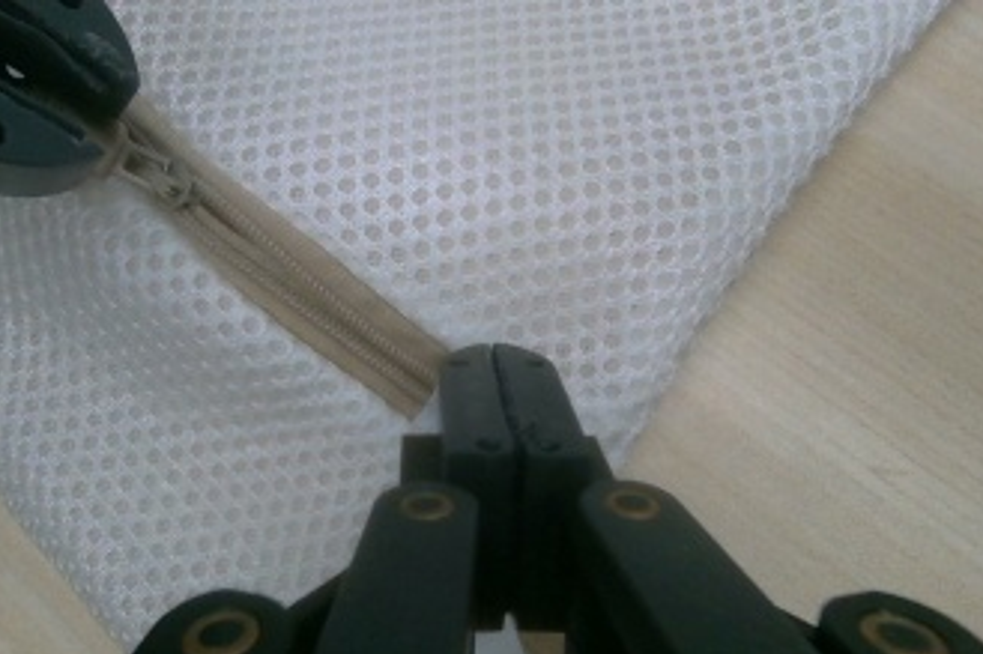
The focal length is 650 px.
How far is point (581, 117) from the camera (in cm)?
12.2
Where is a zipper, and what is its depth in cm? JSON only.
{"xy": [294, 291], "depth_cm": 10.9}
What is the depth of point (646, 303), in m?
0.112
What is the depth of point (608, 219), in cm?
11.5
